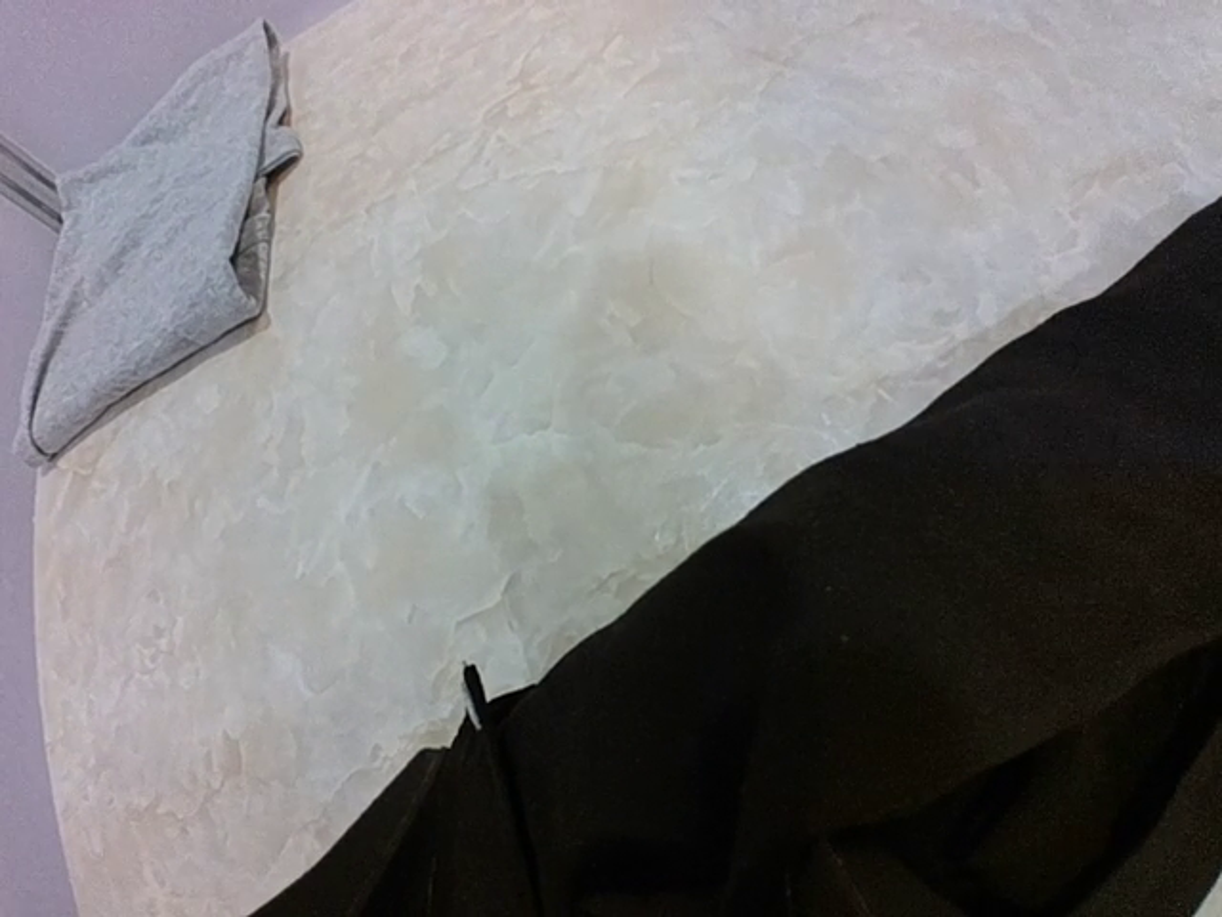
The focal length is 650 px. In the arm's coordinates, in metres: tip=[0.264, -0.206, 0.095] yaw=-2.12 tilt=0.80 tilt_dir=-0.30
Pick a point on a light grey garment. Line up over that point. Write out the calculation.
Light grey garment: at (159, 272)
Where the gripper would land: (688, 729)
Error right in the picture ≈ -0.267 m
Error up in the picture ≈ 0.202 m
Picture right, in the arm's axes = (cos(yaw), sin(yaw)) = (cos(-2.12), sin(-2.12)) = (-0.522, -0.853)
Picture up, in the arm's axes = (-sin(yaw), cos(yaw)) = (0.853, -0.522)
Move = error right * picture right + error up * picture up = -0.267 * (-0.522, -0.853) + 0.202 * (0.853, -0.522) = (0.312, 0.122) m
Target = tip + move = (0.264, -0.206) + (0.312, 0.122) = (0.576, -0.084) m
Distance to move = sqrt(0.312^2 + 0.122^2) = 0.335 m
Lined up to begin with (within 0.02 m)? 0.335 >= 0.02, so no
